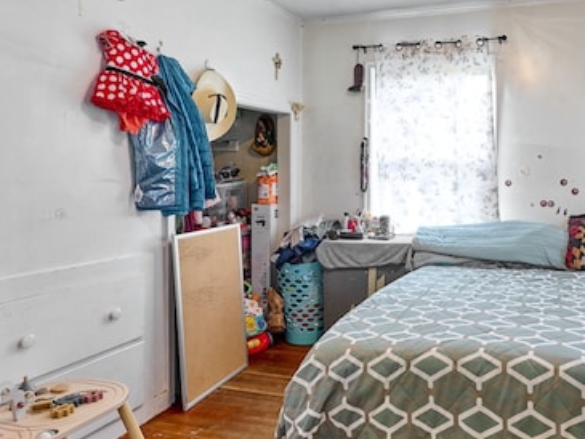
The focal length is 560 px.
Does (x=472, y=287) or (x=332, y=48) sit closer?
(x=472, y=287)

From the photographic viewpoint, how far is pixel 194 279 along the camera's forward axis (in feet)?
10.7

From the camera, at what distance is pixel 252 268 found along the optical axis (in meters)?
4.42

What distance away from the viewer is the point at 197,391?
10.4ft

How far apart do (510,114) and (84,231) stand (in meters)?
2.88

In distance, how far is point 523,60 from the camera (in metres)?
3.87

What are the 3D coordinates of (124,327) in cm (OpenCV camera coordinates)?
(-80, 53, 285)

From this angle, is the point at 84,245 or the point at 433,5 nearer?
the point at 84,245

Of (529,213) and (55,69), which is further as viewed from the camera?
(529,213)

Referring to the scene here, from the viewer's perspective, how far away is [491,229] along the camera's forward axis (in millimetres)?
3645

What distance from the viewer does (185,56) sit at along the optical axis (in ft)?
10.8

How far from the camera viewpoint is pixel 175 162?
2991mm

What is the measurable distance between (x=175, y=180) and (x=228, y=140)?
184cm

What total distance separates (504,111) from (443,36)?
72 cm

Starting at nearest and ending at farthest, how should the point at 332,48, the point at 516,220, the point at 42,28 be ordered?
the point at 42,28 < the point at 516,220 < the point at 332,48

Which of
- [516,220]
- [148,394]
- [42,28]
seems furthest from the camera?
[516,220]

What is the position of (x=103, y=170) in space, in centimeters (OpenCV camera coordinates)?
(-85, -22, 277)

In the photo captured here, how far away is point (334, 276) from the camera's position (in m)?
4.05

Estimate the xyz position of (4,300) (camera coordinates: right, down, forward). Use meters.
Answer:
(-1.07, 0.31, 2.28)

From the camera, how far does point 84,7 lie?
106 inches

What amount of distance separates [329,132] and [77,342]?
263 cm

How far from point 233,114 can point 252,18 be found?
0.83 meters

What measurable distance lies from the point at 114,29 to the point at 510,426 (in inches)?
96.0
